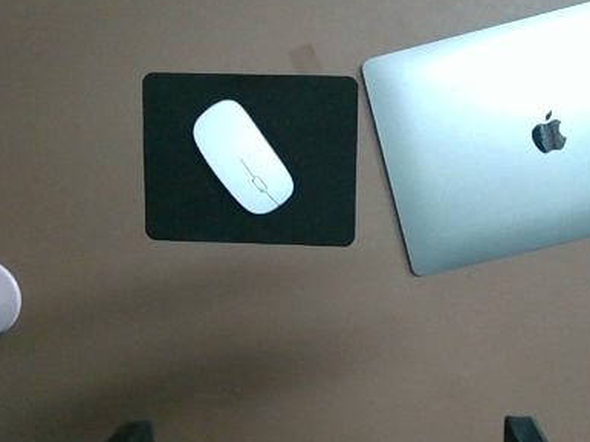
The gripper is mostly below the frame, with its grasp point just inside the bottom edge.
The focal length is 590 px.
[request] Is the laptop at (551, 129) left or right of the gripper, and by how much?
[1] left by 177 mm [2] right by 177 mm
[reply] [2]
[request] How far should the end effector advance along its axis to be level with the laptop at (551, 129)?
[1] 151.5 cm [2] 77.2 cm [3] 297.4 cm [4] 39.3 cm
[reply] [4]
